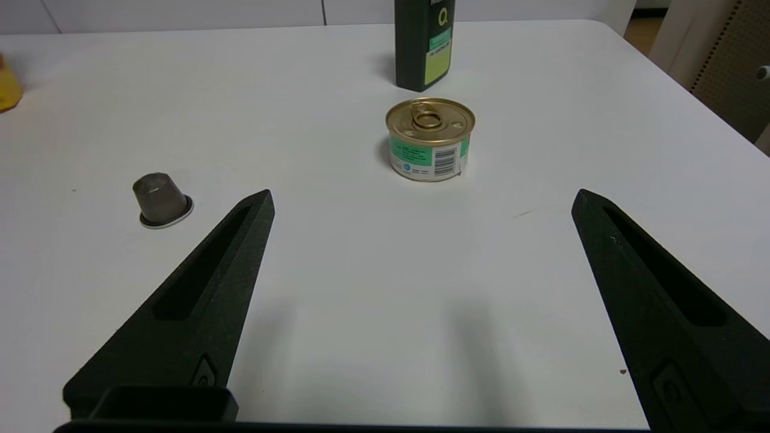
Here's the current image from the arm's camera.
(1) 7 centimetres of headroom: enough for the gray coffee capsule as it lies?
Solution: Yes
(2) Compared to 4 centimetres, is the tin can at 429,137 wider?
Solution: Yes
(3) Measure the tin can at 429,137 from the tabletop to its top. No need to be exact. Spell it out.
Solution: Four centimetres
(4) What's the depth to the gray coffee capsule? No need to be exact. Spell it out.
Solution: Twenty-seven centimetres
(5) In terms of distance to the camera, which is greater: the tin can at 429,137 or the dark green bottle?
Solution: The dark green bottle
